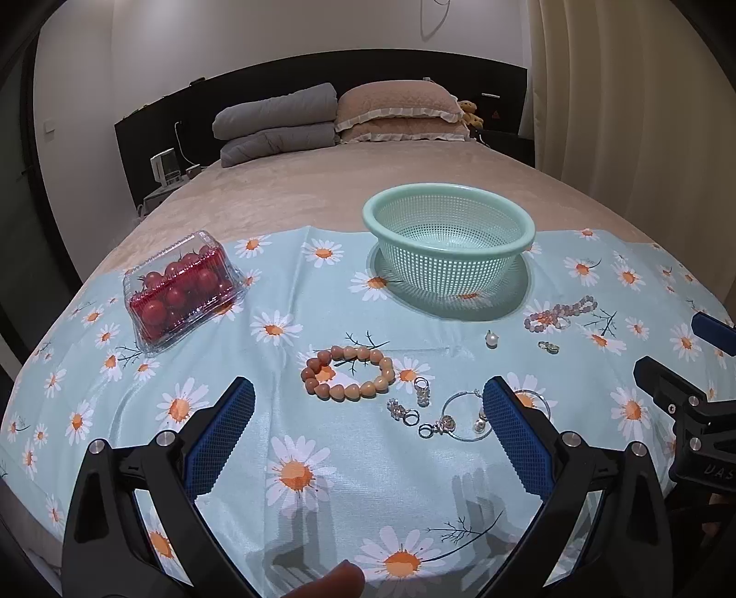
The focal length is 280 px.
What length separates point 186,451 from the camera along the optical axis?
60 mm

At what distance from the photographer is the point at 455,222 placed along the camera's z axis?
408 mm

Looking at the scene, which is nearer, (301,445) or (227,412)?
(227,412)

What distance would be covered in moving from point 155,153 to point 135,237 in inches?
55.78

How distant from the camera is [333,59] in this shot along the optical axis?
1230mm

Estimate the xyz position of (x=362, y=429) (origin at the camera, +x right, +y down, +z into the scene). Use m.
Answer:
(-0.004, 0.097, 0.196)

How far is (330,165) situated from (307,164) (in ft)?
0.377

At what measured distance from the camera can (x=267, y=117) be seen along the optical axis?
1.085m

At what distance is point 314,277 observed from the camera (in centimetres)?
34.4

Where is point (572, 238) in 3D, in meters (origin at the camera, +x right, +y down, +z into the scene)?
(0.358, -0.106, 0.392)

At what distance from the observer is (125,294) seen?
0.256 meters

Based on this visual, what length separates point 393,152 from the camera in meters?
0.977

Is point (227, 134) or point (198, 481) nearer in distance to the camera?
point (198, 481)

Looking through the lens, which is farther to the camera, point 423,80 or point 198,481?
point 423,80

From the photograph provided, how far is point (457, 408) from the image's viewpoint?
0.205 meters

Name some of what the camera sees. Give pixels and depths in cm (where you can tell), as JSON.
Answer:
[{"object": "mint-green basket", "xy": [448, 239], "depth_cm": 40.8}, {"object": "bed", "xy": [293, 193], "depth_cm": 62.0}, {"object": "brown bead bracelet", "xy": [347, 370]}, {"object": "dark headboard", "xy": [151, 120]}, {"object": "daisy-print cloth", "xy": [323, 461], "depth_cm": 17.6}, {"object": "pink bead strand", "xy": [559, 314]}]

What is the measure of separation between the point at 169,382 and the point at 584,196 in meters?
1.041

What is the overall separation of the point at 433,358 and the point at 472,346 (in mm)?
43
